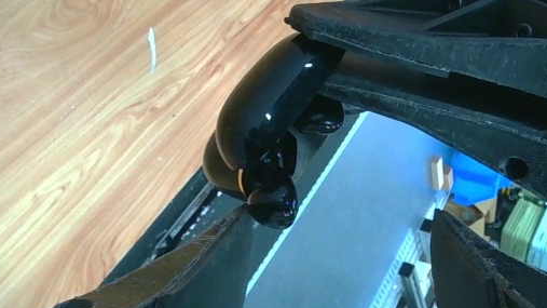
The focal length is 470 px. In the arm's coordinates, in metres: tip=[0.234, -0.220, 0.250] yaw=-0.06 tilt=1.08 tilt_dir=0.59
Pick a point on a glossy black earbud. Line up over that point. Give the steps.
Glossy black earbud: at (322, 117)
Going straight down, the gripper lands at: (0, 112)
Error right in the image ≈ 0.006 m
Error up in the image ≈ 0.028 m
Image right, in the arm's axes = (cos(yaw), sin(yaw)) = (cos(-0.06), sin(-0.06)) = (0.998, -0.060)
Image up, in the arm's axes = (-sin(yaw), cos(yaw)) = (0.060, 0.998)
Move = error right × image right + error up × image up = 0.006 × (0.998, -0.060) + 0.028 × (0.060, 0.998) = (0.008, 0.028) m
Goal = tip + move = (0.234, -0.220) + (0.008, 0.028) = (0.242, -0.192) m
Distance to move = √(0.008² + 0.028²) = 0.029 m
Already lined up (within 0.02 m)? 0.029 ≥ 0.02, so no
